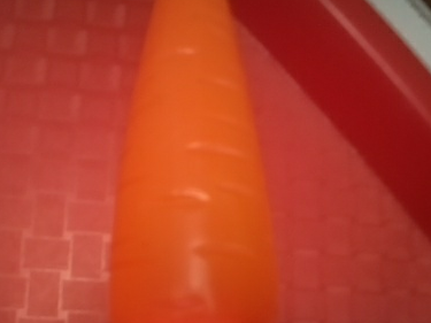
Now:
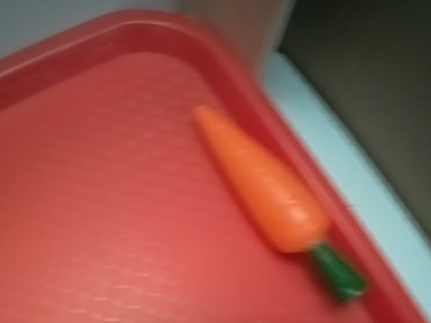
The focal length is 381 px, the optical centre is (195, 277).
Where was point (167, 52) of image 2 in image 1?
out of view
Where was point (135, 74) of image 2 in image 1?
out of view
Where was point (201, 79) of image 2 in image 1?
out of view
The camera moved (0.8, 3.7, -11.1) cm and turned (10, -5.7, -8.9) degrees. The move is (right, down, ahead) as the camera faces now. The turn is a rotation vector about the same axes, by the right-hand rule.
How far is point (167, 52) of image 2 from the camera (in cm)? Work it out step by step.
Same point in image 1: out of view, so can't triangulate
Depth: about 20.9 cm
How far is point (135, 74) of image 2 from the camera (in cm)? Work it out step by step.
Same point in image 1: out of view, so can't triangulate
Depth: about 20.3 cm
